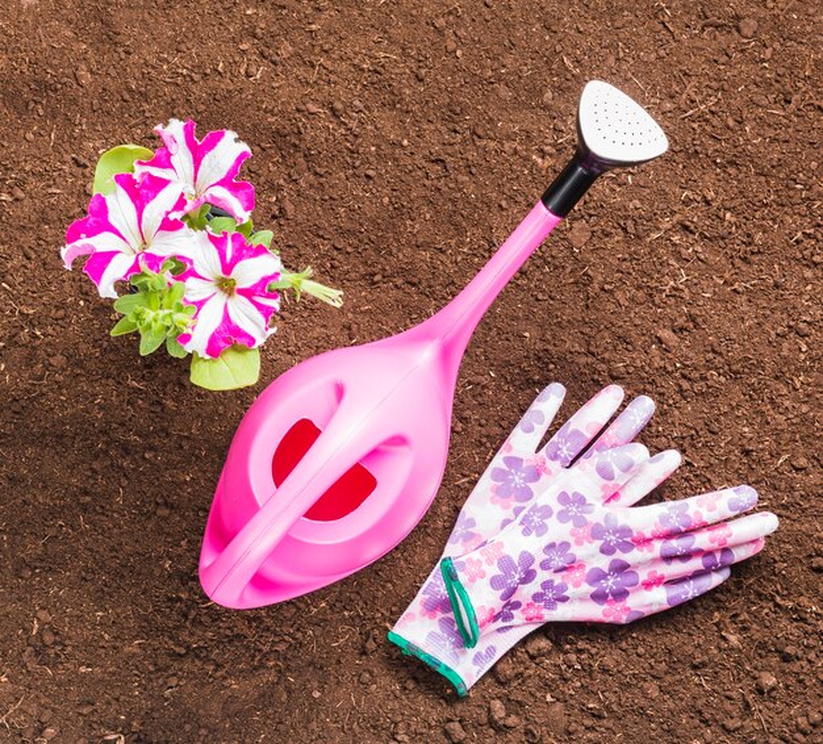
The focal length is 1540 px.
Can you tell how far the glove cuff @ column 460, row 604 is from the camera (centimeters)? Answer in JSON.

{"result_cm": 108.0}

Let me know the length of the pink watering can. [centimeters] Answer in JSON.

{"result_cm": 43.3}

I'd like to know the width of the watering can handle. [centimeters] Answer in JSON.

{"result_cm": 2.2}

